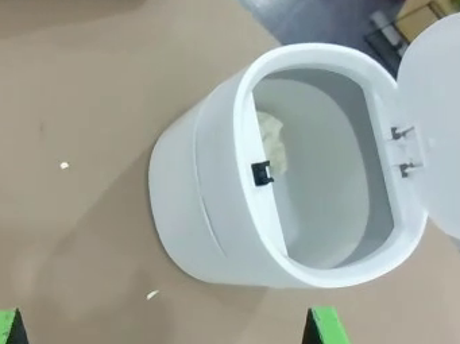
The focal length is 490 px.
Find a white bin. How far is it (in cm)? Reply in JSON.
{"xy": [302, 173], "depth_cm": 36.8}
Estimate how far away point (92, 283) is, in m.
0.324
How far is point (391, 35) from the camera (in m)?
1.698
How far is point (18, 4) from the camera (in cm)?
32.3
